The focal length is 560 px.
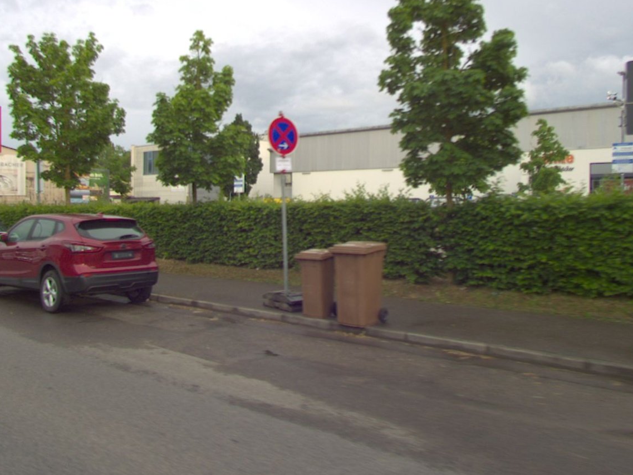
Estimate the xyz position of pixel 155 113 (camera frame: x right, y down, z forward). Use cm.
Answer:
(-395, -295, 1320)

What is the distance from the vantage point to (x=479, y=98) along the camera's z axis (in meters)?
9.20

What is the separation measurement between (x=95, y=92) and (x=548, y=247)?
603 inches

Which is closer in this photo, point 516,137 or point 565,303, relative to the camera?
point 565,303

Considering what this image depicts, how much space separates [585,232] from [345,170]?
44995 mm

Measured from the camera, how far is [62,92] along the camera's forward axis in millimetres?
17356

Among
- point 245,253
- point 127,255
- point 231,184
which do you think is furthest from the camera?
point 231,184

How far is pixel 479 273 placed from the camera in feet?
31.4

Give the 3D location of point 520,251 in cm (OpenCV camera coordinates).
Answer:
(322, 21, 914)

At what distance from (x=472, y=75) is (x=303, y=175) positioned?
156 feet

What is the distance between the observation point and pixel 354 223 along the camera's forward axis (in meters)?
10.8

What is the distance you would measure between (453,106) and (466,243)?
2233mm

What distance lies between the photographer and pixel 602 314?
7919mm

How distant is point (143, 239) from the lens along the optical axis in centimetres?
933

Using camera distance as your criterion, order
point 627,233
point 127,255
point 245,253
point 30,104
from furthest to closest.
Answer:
point 30,104 > point 245,253 > point 127,255 > point 627,233

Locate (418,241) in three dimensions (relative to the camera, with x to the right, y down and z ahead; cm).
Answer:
(181, 7, 1013)

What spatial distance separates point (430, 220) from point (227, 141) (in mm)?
5923

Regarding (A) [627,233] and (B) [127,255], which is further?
(B) [127,255]

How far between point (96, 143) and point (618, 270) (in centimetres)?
1574

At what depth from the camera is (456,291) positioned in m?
9.42

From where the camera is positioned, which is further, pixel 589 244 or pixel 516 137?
pixel 516 137

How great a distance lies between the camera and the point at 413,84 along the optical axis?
9.11m

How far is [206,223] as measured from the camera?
13391 mm
